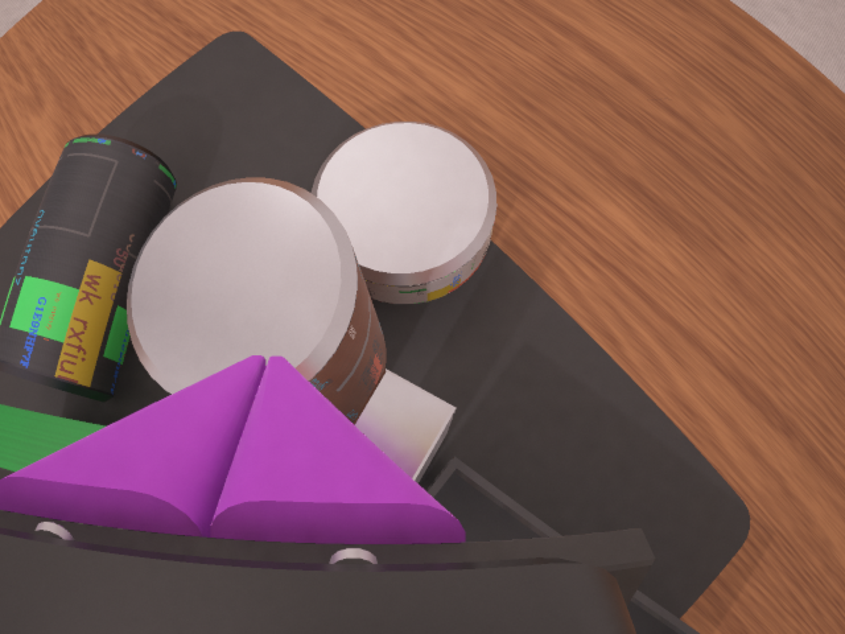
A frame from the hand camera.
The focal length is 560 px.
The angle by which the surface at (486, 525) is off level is 0°.
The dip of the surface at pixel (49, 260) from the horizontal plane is 9°.
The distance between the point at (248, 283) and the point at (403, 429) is 6cm.
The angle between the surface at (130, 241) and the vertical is 19°.
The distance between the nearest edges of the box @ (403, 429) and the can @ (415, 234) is 5cm.
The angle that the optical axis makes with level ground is 74°.
